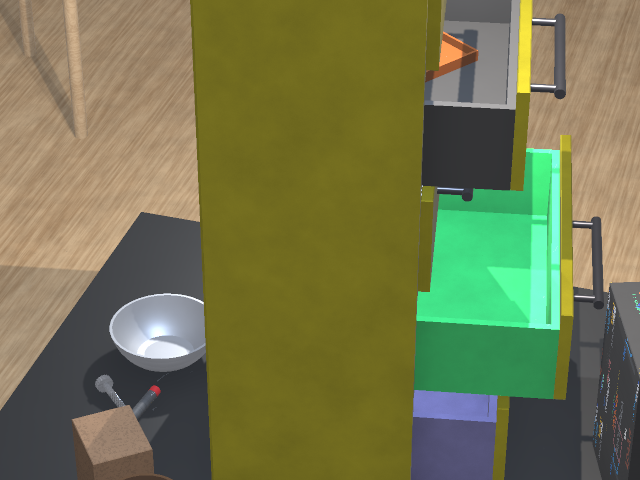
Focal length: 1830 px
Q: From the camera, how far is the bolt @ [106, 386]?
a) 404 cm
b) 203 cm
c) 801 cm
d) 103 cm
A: b) 203 cm
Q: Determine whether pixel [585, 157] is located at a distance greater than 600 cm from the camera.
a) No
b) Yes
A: a) No
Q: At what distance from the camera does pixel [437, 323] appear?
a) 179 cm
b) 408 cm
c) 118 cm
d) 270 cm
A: a) 179 cm
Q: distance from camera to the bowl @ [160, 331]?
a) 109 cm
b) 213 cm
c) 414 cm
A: b) 213 cm
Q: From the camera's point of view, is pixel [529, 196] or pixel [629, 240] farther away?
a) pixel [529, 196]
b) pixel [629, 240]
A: b) pixel [629, 240]
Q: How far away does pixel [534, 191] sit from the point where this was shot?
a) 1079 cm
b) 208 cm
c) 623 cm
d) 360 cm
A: b) 208 cm
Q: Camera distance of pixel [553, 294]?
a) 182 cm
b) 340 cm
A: a) 182 cm
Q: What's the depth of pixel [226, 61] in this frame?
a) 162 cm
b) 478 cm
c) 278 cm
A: a) 162 cm
